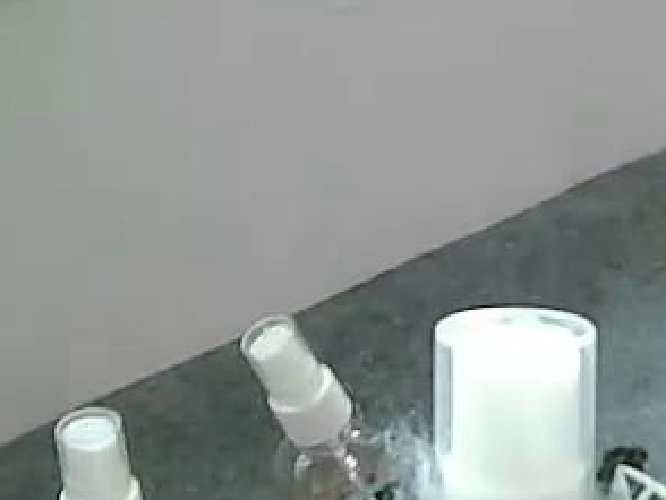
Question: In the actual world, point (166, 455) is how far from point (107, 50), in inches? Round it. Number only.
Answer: 7

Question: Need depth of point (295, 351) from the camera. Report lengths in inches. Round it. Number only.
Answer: 12

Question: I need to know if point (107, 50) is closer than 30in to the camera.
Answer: Yes.

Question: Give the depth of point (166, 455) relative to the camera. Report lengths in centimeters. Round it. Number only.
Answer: 47

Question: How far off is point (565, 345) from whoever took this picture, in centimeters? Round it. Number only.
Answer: 12

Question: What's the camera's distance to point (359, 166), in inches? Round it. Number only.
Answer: 21

